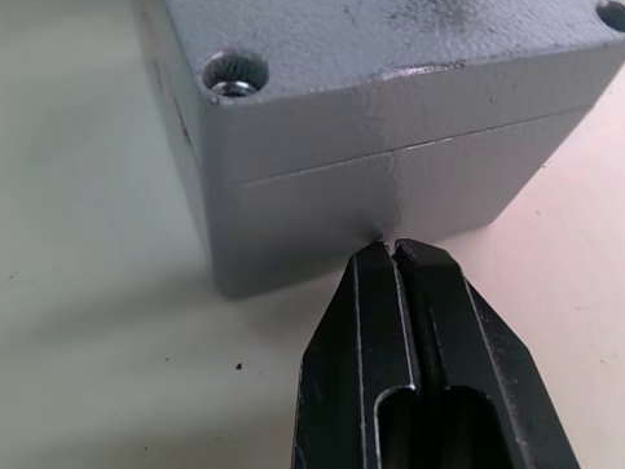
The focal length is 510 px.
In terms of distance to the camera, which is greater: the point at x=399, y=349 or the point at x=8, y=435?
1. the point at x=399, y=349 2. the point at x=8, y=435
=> 2
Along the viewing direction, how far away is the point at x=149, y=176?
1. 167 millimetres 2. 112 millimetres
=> 2
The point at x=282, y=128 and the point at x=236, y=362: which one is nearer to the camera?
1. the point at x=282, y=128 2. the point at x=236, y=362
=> 1
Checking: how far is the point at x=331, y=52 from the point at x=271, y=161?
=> 16 millimetres
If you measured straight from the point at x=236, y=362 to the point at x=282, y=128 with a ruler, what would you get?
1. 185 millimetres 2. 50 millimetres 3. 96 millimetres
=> 2
